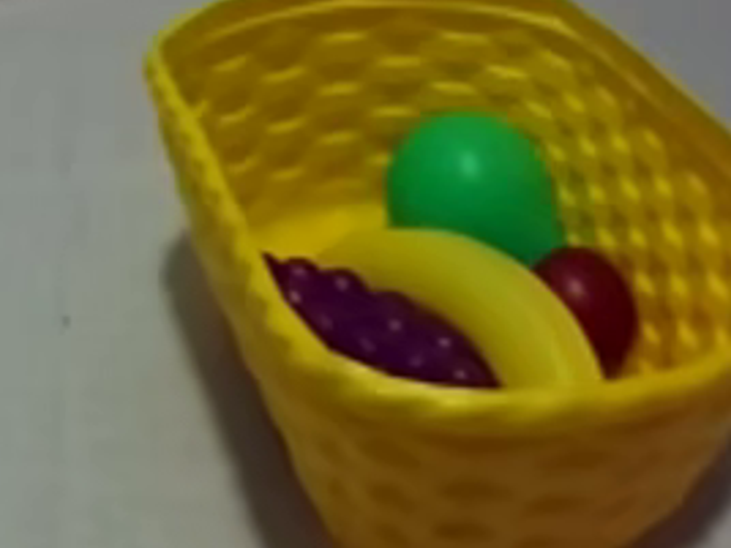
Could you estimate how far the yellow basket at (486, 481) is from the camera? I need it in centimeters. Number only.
25.5
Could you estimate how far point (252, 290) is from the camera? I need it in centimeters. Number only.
25.4
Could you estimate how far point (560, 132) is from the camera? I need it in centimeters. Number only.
41.2
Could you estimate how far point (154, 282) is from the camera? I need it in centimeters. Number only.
40.6
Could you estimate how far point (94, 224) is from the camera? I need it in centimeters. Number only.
43.1
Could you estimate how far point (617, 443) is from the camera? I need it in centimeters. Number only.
25.4
